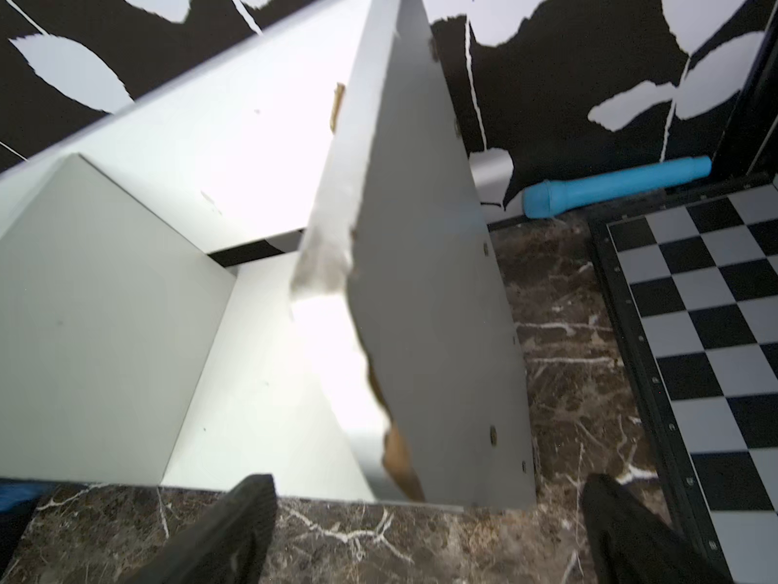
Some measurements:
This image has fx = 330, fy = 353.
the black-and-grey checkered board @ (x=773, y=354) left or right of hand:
right
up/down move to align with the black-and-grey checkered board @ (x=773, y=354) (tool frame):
down by 7.6 centimetres
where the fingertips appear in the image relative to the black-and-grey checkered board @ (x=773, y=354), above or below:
below
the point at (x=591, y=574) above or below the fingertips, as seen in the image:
below
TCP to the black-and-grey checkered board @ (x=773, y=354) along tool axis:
17.3 centimetres
